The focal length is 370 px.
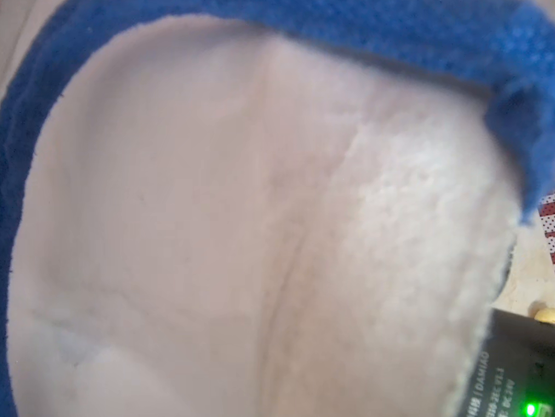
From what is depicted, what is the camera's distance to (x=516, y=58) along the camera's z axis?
6.3cm

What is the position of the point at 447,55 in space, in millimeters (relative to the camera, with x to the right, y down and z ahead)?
(30, -25, 67)

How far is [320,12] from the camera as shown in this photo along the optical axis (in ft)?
0.249

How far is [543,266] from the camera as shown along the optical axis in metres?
0.545

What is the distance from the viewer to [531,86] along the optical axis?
2.47 inches

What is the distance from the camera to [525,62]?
2.48 inches

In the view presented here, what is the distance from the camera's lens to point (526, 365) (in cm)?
13.4

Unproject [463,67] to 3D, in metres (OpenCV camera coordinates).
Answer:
(0.032, -0.022, 0.066)

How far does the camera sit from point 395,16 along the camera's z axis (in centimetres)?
7.0

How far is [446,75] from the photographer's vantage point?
70 millimetres

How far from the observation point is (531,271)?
1.732 ft
